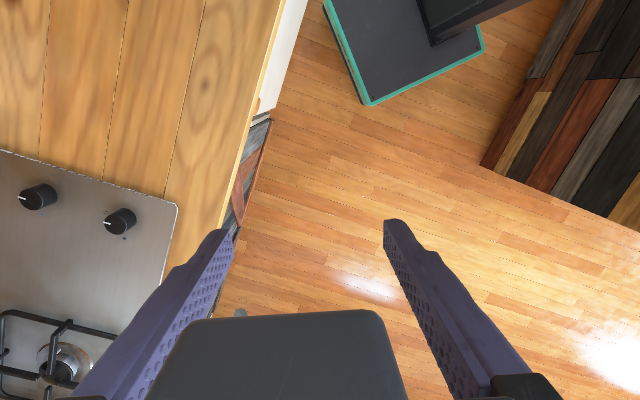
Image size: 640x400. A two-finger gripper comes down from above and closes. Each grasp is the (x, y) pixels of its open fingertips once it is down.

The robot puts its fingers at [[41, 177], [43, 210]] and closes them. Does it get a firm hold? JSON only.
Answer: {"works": true}

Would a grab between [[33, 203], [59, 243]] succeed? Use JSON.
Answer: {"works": false, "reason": "finger_hits_object"}

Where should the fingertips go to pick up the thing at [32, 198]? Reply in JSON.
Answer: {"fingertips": [[31, 177], [54, 211]]}

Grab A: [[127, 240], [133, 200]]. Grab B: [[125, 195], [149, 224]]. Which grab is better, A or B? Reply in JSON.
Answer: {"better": "A", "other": "slips"}

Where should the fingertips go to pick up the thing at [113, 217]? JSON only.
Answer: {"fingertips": [[111, 204], [136, 232]]}

